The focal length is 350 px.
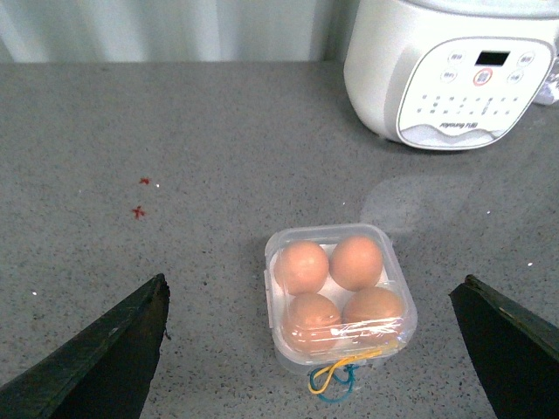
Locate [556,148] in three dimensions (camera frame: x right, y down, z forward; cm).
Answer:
(37.7, -9.0, 46.8)

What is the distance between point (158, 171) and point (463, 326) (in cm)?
35.8

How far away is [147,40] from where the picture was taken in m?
0.547

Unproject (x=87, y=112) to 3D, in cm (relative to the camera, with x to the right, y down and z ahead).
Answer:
(-25.6, -13.8, 46.4)

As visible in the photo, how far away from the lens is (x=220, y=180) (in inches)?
15.24

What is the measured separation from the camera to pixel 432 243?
0.346 meters

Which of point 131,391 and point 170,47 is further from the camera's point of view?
point 170,47

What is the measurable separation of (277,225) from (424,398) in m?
0.190

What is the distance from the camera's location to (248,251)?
323mm

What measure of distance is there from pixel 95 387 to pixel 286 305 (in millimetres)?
177

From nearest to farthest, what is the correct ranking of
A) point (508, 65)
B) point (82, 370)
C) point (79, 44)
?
point (82, 370), point (508, 65), point (79, 44)

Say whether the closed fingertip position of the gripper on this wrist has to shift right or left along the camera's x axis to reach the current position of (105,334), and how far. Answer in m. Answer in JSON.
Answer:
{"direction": "left", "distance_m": 0.045}

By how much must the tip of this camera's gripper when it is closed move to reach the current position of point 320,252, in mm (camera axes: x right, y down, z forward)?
(21, 6, 154)

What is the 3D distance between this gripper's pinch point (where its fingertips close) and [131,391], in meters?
0.052

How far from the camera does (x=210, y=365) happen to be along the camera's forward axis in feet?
0.829

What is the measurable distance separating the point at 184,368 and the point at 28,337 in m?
0.122

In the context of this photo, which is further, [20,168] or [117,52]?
[117,52]

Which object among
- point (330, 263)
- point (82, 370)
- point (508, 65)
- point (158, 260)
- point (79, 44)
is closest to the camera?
point (82, 370)

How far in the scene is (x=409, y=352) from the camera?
26.9 cm

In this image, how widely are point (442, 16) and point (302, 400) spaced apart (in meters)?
0.349

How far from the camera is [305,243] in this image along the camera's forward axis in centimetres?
25.9

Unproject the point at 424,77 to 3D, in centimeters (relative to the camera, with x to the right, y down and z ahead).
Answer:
(14.8, -13.9, 35.1)

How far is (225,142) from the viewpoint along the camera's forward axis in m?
0.434

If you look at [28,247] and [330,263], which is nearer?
[330,263]

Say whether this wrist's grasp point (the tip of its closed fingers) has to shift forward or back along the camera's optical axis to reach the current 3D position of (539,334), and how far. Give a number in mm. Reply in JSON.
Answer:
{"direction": "back", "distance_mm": 29}

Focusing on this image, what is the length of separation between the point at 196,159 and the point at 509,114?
360mm

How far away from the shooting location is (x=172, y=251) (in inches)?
12.54
